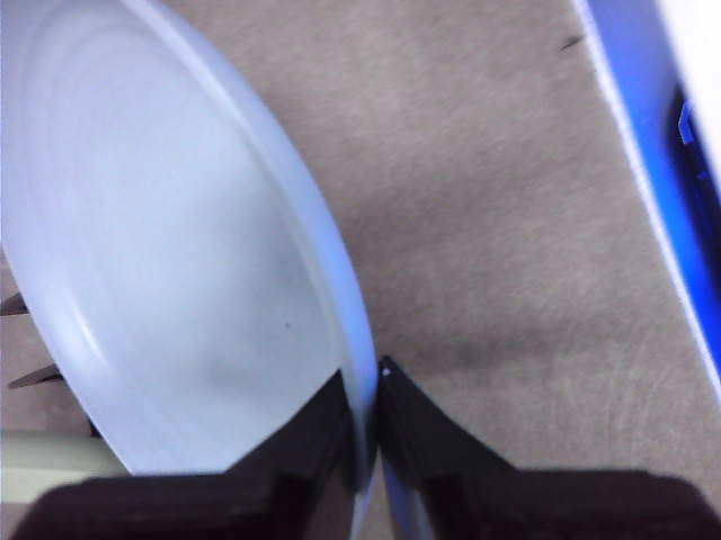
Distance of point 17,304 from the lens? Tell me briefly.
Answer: The z-distance from the camera to point 17,304 is 394 mm.
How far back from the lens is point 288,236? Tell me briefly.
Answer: Looking through the camera, point 288,236 is about 128 mm away.
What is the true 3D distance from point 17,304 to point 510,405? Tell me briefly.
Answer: The real-world distance between point 17,304 and point 510,405 is approximately 368 mm.
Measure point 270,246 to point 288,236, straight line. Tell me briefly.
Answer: Straight-line distance, point 270,246 to point 288,236: 9 mm.
